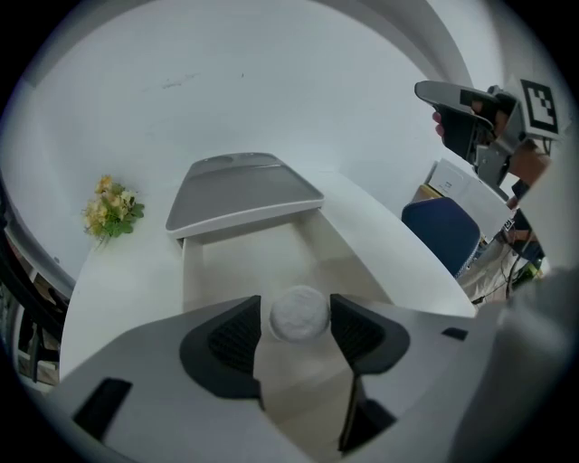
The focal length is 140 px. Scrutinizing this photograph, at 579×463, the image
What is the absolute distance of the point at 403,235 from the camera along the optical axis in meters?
0.30

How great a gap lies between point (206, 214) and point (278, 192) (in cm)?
9.4

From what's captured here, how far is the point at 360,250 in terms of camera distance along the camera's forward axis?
0.821 ft

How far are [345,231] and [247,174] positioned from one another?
0.23 meters

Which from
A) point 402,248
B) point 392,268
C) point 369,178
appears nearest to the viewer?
point 392,268

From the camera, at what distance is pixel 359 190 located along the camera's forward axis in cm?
44.1

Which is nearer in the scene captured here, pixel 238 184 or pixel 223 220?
pixel 223 220

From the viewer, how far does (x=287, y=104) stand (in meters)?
0.29

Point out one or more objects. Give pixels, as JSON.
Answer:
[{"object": "round white ball", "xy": [298, 314]}, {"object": "box", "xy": [194, 272]}]

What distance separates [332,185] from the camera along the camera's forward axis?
0.42 meters

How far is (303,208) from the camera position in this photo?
0.18m

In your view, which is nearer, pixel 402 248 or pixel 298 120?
pixel 402 248

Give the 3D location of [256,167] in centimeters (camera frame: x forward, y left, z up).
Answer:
(24.1, 6.5, 12.0)

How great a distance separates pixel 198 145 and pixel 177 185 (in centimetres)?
13.9

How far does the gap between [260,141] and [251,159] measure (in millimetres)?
114

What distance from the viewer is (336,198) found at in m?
0.38

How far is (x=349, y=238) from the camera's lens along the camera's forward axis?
274mm

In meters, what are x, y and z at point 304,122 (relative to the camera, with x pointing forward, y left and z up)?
(0.341, -0.039, 0.321)
